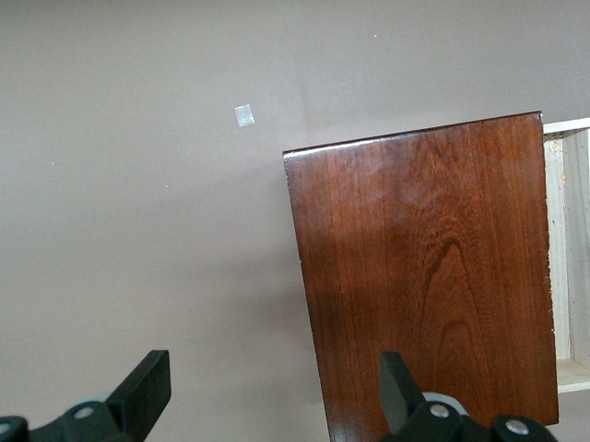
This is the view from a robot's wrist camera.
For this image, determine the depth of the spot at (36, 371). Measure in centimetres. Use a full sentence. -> The camera is separated from the spot at (36, 371) by 61.2 centimetres.
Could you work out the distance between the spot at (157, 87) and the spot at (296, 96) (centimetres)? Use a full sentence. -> The 3D distance between the spot at (157, 87) and the spot at (296, 96) comes to 21.3 centimetres.
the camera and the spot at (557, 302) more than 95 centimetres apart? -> No.
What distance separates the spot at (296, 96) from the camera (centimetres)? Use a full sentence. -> Seen from the camera, the spot at (296, 96) lies at a depth of 54.2 centimetres.
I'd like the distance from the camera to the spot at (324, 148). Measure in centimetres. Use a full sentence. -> Seen from the camera, the spot at (324, 148) lies at a depth of 35.1 centimetres.
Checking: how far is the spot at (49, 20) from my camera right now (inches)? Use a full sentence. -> Seen from the camera, the spot at (49, 20) lies at a depth of 20.8 inches.
